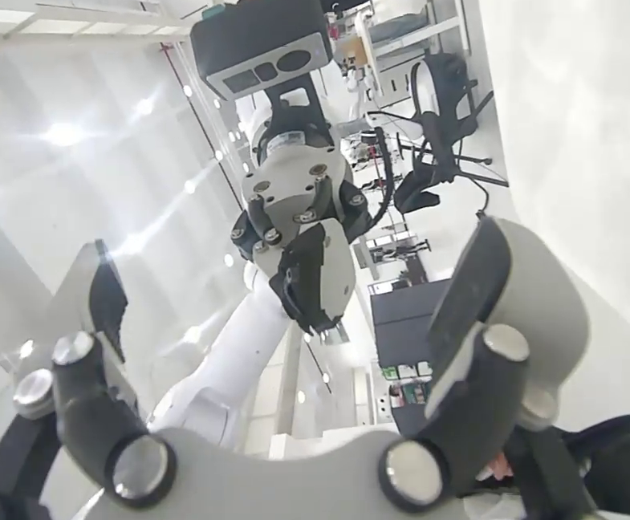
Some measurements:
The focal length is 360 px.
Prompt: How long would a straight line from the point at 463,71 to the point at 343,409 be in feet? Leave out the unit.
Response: 15.1

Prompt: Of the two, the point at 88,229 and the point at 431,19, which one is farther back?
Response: point at 88,229

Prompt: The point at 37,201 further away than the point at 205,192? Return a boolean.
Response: false

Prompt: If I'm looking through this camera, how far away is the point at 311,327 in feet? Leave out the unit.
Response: 0.6

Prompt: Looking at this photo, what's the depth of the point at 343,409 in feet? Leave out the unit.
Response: 18.0

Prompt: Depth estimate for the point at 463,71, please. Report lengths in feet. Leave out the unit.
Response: 8.0

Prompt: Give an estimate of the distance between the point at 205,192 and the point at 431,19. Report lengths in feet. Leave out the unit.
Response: 15.3

